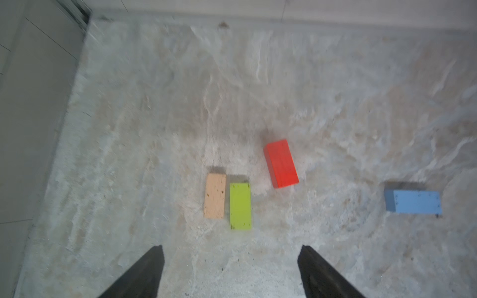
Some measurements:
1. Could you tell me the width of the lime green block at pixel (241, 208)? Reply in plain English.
The breadth of the lime green block at pixel (241, 208) is about 0.030 metres.
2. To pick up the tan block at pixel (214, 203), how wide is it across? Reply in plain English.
To grasp the tan block at pixel (214, 203), the gripper must open about 0.028 metres.
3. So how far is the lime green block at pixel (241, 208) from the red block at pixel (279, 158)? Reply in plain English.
A straight line from the lime green block at pixel (241, 208) to the red block at pixel (279, 158) would be 0.084 metres long.
